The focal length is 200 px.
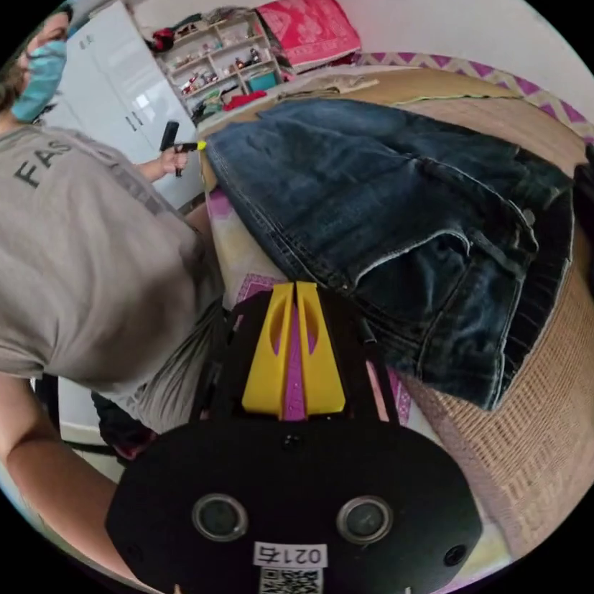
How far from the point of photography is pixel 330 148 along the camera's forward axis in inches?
12.58

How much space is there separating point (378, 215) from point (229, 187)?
31.3 centimetres

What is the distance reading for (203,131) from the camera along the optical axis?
1132mm

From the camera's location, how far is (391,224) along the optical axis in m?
0.212

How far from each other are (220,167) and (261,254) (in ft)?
1.167

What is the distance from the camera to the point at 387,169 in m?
0.252

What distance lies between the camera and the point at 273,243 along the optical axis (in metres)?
0.261

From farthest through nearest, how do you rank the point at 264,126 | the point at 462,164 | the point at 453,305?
1. the point at 264,126
2. the point at 462,164
3. the point at 453,305

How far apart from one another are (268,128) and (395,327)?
25.20 inches

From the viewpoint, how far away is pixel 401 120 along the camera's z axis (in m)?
0.331

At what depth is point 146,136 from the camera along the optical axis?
1249mm

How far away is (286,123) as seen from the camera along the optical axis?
448 millimetres

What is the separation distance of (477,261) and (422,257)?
0.059 metres

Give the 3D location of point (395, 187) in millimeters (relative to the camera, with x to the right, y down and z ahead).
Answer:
(134, -146, 234)

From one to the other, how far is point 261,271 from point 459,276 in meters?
0.224

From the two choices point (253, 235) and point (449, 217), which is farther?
point (253, 235)

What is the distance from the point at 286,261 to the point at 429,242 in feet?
0.530

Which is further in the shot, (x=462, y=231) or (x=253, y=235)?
(x=253, y=235)

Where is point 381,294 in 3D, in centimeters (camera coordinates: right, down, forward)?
(8.0, -0.2, 18.4)

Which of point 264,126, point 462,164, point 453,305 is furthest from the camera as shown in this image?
point 264,126

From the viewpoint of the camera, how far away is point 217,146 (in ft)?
1.763

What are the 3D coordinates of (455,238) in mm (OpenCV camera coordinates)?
(163, -58, 168)
